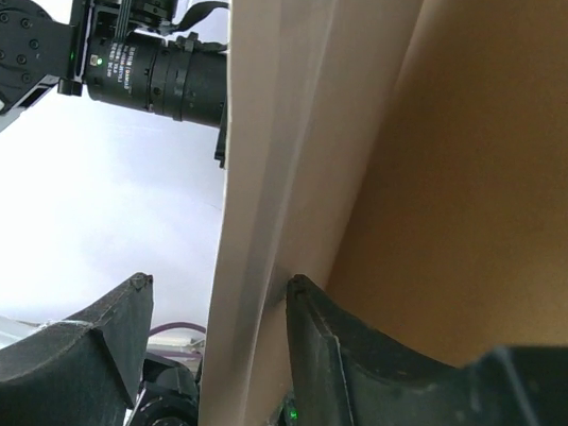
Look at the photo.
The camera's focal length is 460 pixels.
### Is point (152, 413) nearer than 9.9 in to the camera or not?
no

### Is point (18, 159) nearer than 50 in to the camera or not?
yes

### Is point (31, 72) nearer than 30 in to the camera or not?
yes

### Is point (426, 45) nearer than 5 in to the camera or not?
no

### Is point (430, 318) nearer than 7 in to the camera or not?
no

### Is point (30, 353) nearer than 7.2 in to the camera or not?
yes

